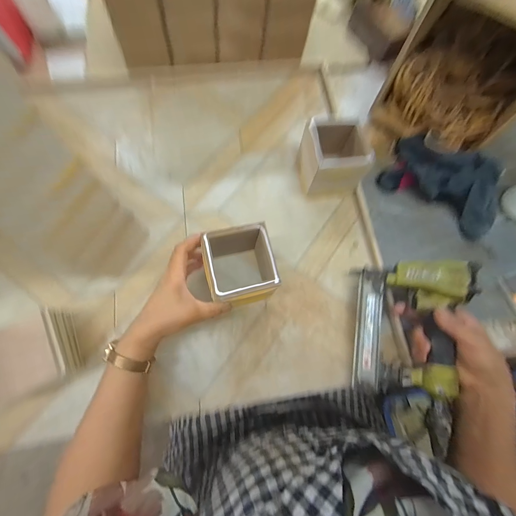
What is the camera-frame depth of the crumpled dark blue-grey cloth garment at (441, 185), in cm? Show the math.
Edge pixels: (393, 149), (498, 209)
Actual size parallel to the image plane: about 20.7 cm
Apparent size = sqrt((498 - 393)^2 + (209 - 149)^2) = 121 px
Focal length: about 260 px
Distance = focal length * actual size / apparent size = 260 * 20.7 / 121 = 44.5 cm
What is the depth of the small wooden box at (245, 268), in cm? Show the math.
Edge pixels: (228, 228), (247, 303)
Actual size parallel to the image plane: about 11.1 cm
Apparent size = sqrt((247 - 228)^2 + (303 - 228)^2) = 77 px
Distance = focal length * actual size / apparent size = 260 * 11.1 / 77 = 37.5 cm
